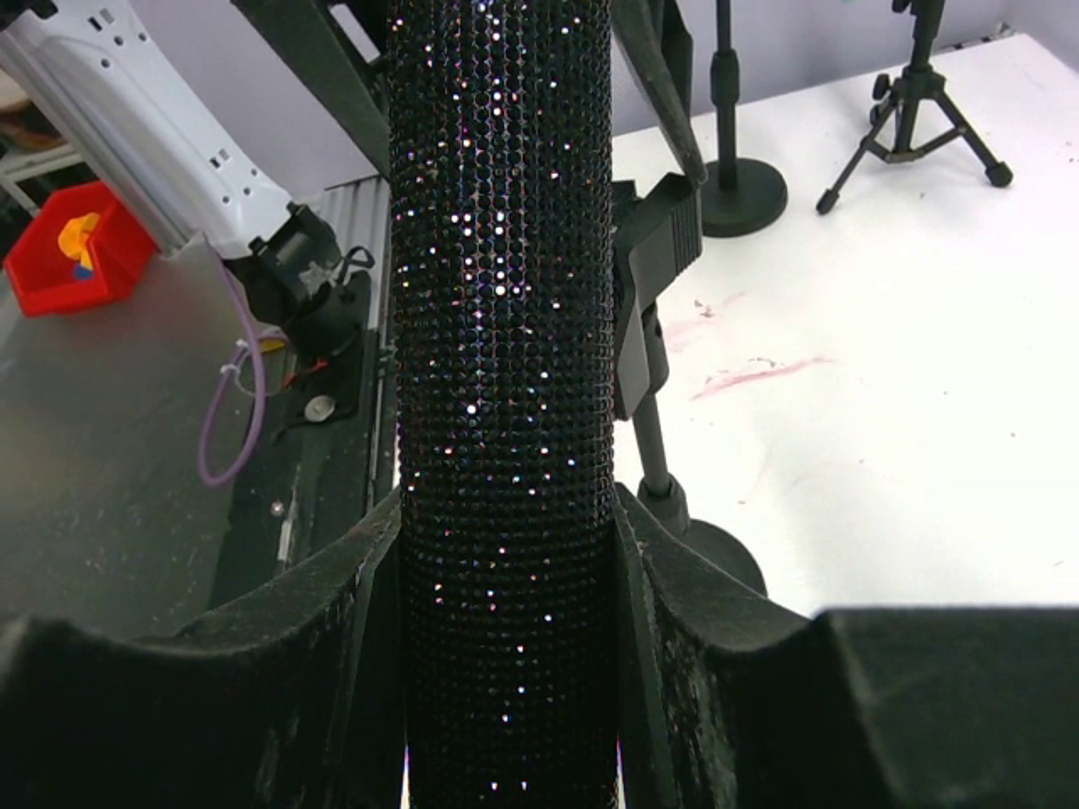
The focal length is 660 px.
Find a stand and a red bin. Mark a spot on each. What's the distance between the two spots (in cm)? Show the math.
Stand: pixel (901, 96), depth ≈ 56.5 cm
Red bin: pixel (46, 285), depth ≈ 80.1 cm
Difference in the image plane ≈ 92.6 cm
Depth difference = 80.1 - 56.5 = 23.6 cm
Distance = √(difference in the image plane² + depth difference²) = √(92.6² + 23.6²) = 95.6 cm
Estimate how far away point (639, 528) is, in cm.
11.0
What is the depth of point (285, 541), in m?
0.531
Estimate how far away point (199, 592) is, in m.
0.521
